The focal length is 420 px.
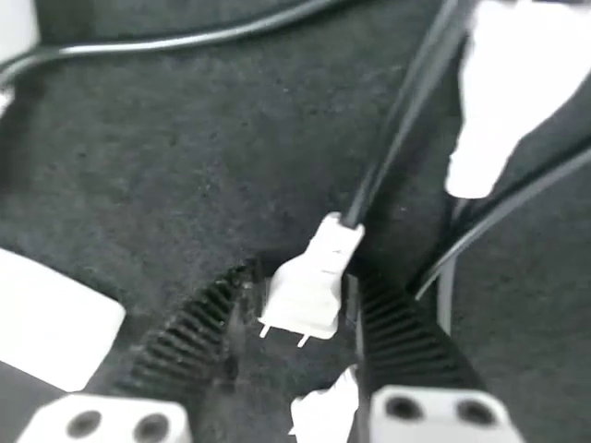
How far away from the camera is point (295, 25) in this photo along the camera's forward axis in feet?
0.265

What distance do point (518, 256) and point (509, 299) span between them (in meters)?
0.016

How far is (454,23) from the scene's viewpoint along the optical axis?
0.247 ft

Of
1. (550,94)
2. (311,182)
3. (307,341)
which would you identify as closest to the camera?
(550,94)

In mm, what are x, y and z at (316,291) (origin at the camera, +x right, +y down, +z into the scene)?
(7, 21, 115)

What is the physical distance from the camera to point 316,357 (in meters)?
0.141

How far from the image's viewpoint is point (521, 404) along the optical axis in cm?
14.2

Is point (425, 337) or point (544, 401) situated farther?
point (544, 401)

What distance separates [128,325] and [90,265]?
2.8 centimetres

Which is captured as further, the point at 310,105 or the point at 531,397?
the point at 531,397

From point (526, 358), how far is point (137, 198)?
0.406ft

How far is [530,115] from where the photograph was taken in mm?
82

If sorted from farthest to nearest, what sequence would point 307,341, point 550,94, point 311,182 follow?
point 307,341
point 311,182
point 550,94

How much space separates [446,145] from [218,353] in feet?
0.223

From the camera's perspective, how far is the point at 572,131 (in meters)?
0.086

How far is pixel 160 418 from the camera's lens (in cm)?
7.5

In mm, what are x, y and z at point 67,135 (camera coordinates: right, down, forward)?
(-54, -19, 102)

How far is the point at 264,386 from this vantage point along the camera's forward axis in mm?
155

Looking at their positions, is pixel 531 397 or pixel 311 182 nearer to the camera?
pixel 311 182

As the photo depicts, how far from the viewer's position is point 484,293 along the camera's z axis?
0.115 meters

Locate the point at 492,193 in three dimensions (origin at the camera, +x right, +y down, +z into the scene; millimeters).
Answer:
(47, -5, 97)

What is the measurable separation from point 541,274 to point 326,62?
0.255 feet

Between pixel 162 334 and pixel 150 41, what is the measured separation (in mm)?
64
